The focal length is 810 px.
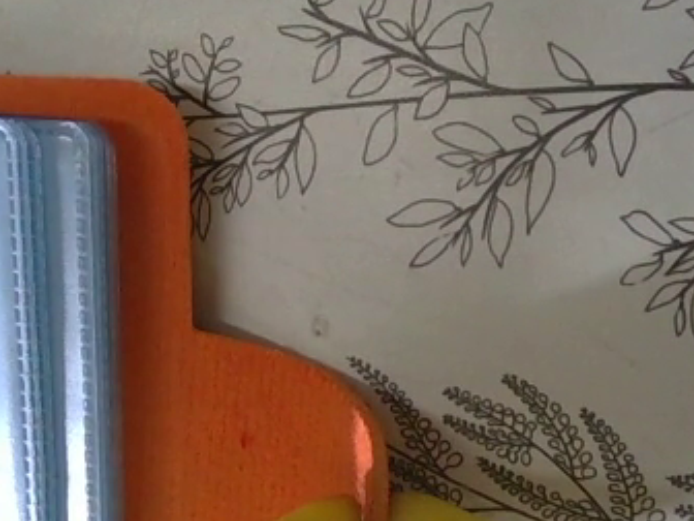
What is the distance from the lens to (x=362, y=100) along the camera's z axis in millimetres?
93

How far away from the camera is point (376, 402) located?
100mm

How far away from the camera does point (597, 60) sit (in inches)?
3.32

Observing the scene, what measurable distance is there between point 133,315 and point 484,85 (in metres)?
0.050

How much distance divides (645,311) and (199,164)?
0.183ft

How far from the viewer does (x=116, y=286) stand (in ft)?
0.325

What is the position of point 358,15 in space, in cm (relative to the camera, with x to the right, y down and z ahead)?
(0.1, -2.8, 9.1)

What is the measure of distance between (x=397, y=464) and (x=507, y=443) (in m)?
0.014

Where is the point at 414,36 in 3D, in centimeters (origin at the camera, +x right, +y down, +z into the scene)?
(0.8, -2.5, 9.0)

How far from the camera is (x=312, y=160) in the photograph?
0.316 feet

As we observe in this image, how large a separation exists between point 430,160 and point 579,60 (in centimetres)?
1.9

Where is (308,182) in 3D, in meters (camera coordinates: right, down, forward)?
(-0.005, -0.009, 0.097)

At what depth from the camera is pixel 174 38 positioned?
0.099 m

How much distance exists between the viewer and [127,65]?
10.2 centimetres

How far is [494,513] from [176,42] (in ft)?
0.227

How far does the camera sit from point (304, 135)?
0.096 metres

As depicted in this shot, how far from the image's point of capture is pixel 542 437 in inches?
3.69
